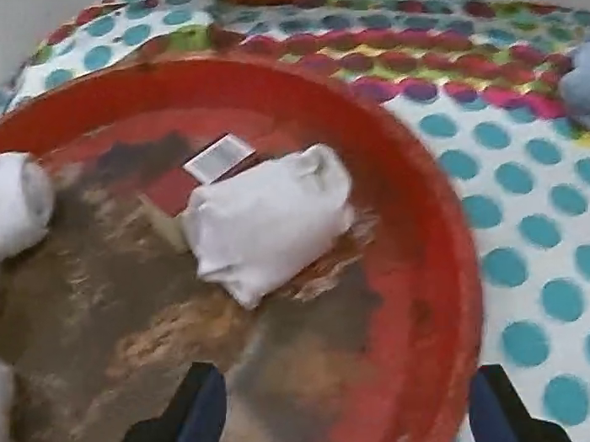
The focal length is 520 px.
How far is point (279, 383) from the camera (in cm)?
21.7
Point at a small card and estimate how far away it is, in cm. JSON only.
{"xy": [220, 158], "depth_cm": 26.1}
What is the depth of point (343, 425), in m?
0.205
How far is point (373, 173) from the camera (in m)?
0.283
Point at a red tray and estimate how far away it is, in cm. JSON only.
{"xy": [439, 242], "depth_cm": 23.2}
